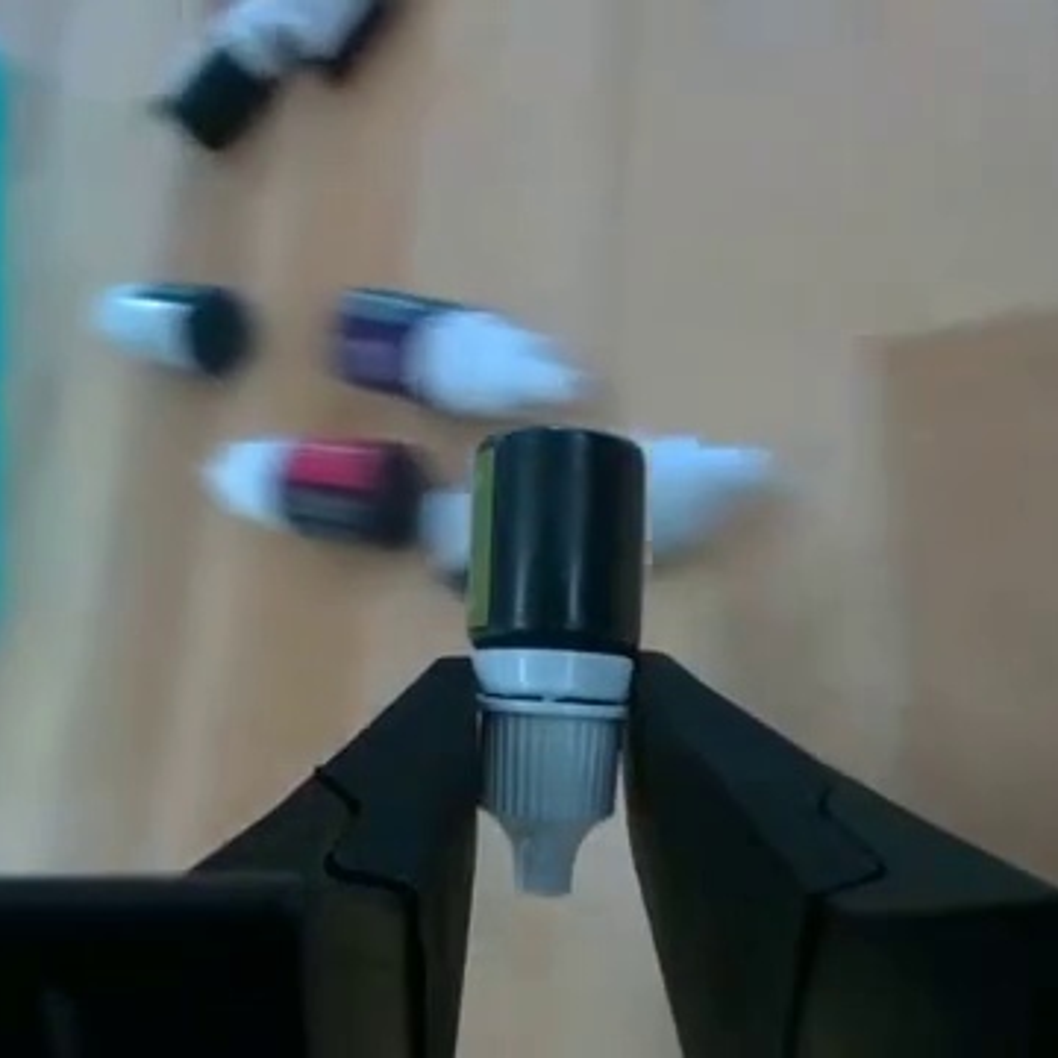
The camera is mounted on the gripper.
With respect to the small dropper bottle near (559, 495), where is the white-tipped bottle near (427, 351) in depth from the camera: farther or closer? Return JSON. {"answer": "farther"}
Assess: is the small dropper bottle near (559, 495) narrow enough for a finger spread of 3 centimeters? Return JSON. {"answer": true}
